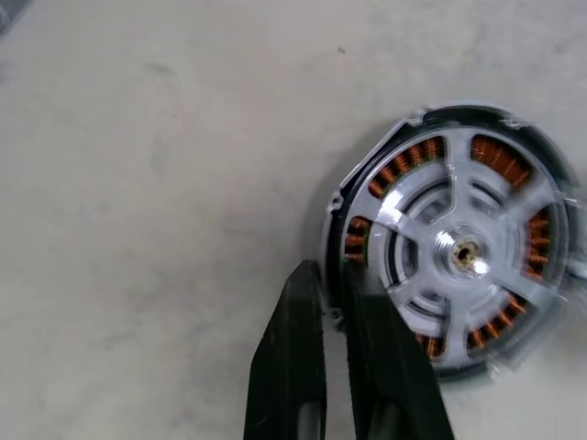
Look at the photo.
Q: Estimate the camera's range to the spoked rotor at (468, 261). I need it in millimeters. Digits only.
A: 104
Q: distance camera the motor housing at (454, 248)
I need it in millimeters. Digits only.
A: 103
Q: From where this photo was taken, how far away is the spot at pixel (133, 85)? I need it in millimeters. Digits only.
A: 98
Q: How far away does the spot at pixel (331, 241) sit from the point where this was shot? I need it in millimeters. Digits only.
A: 101
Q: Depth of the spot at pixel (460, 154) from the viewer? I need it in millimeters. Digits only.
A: 102
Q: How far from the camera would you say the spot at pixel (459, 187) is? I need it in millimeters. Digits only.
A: 103
